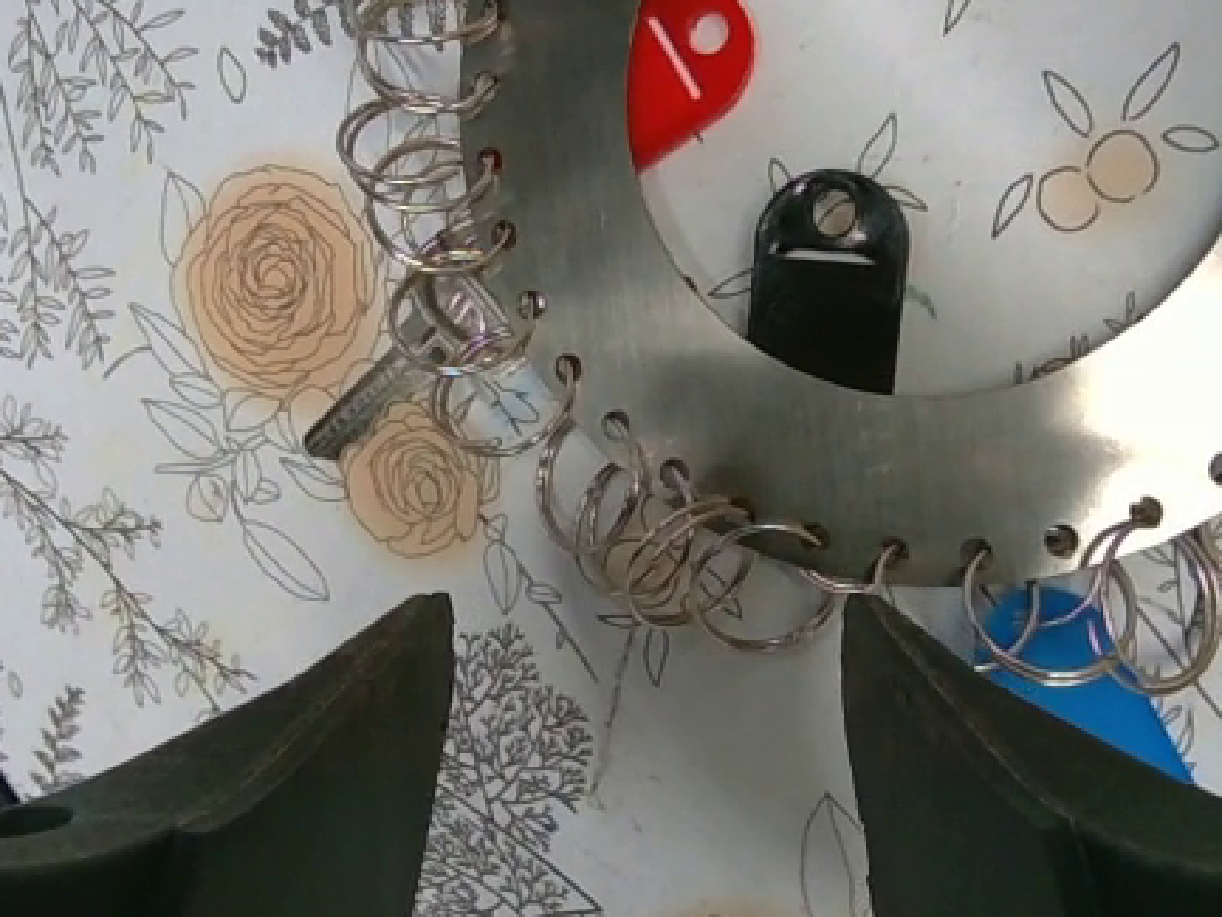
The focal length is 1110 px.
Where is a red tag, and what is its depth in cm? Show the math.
Pixel: (692, 38)
Edges: (630, 74), (749, 74)
Size in pixels = 749 - 630 = 119 px
True size: about 1.8 cm
Depth = focal length * true size / size in pixels = 1110 * 1.8 / 119 = 16.8 cm
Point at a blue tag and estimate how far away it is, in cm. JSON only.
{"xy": [1107, 709], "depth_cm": 15.4}
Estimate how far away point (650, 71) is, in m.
0.164
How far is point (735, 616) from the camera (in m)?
0.174
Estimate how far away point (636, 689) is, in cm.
18.0
